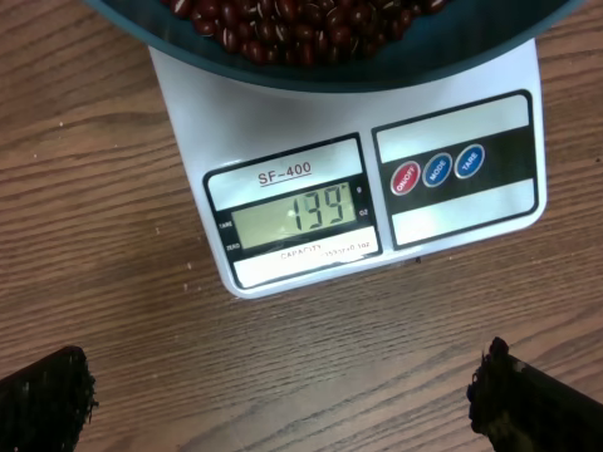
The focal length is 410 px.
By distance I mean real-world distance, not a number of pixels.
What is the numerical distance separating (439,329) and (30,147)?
0.22 m

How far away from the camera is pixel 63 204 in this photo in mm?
190

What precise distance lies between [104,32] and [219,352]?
0.16m

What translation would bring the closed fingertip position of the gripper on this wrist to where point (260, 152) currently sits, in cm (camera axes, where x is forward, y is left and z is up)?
(7.5, 1.4, 6.5)

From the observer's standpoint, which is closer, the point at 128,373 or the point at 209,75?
the point at 209,75

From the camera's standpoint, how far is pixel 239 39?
0.419 ft

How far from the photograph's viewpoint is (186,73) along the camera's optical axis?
0.533 ft

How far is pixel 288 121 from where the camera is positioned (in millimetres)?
168

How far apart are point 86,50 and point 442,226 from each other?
0.18 meters

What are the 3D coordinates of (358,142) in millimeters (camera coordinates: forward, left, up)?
(172, -24, 35)

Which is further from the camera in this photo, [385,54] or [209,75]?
[209,75]

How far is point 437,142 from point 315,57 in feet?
0.23

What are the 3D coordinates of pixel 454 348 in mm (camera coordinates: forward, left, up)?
(215, -80, -64)

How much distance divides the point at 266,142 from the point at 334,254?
0.192ft

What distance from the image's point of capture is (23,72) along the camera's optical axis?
0.18 m

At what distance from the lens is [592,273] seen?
212 mm

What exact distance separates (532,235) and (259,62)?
161mm

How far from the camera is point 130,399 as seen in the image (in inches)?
8.25

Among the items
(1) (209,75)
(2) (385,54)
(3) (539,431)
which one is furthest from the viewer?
(1) (209,75)

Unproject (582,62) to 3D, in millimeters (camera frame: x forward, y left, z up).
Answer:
(192, -131, 77)

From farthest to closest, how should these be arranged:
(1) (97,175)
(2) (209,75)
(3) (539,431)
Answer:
(1) (97,175) → (2) (209,75) → (3) (539,431)

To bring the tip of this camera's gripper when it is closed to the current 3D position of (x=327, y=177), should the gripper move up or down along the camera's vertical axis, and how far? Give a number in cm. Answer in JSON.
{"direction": "up", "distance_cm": 5.5}

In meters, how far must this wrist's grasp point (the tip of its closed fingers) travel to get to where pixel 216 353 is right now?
0.12

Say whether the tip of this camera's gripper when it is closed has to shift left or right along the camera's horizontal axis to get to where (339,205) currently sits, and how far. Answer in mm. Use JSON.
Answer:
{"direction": "right", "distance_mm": 20}

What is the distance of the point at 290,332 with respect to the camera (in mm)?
208

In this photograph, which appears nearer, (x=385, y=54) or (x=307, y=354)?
(x=385, y=54)

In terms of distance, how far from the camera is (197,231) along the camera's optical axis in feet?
0.64
